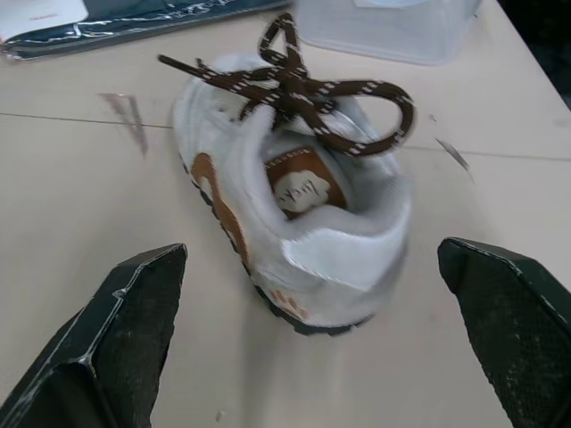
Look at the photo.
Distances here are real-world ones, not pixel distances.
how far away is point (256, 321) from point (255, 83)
93 mm

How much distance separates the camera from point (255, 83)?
132 mm

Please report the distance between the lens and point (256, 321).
139 mm

